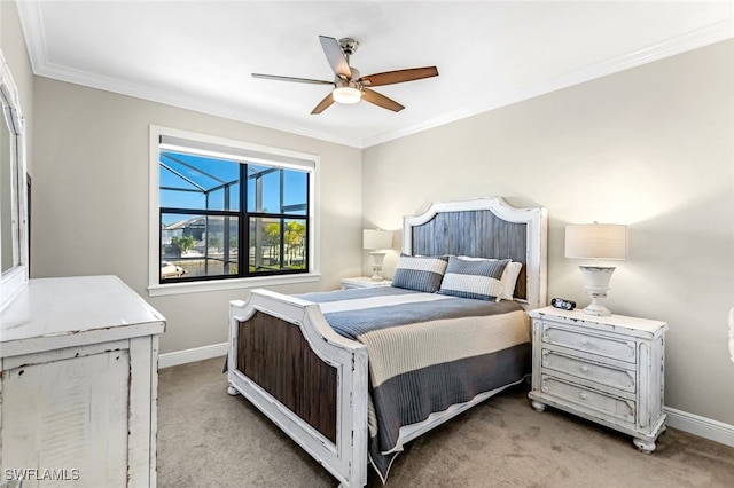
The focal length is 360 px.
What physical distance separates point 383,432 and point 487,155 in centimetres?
276

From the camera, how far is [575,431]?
230cm

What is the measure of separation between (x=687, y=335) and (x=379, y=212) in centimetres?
323

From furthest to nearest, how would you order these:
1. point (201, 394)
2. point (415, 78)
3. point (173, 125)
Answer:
point (173, 125), point (201, 394), point (415, 78)

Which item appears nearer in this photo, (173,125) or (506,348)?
(506,348)

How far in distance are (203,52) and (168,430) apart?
2.58 metres

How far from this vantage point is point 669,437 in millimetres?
2268

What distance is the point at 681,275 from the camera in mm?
2367

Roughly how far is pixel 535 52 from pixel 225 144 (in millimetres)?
2933

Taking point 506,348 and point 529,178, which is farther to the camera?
point 529,178

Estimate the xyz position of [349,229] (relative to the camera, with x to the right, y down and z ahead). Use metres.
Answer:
(-0.24, -0.19, 4.83)

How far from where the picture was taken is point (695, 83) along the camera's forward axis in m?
2.34

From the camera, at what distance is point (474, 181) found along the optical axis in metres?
3.62

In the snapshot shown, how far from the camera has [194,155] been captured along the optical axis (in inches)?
144

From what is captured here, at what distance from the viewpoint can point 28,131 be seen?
95.7 inches

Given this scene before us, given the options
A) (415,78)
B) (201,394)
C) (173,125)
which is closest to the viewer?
(415,78)

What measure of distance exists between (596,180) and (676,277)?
0.86 m

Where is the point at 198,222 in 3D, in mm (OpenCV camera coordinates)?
(-1762, -222, 3740)

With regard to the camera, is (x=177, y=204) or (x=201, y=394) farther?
(x=177, y=204)

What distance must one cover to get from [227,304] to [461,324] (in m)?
2.54

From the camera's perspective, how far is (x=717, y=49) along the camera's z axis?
2.25 meters

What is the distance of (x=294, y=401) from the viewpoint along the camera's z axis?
207 centimetres

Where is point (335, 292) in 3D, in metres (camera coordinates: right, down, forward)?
(-0.28, 0.43, 3.15)
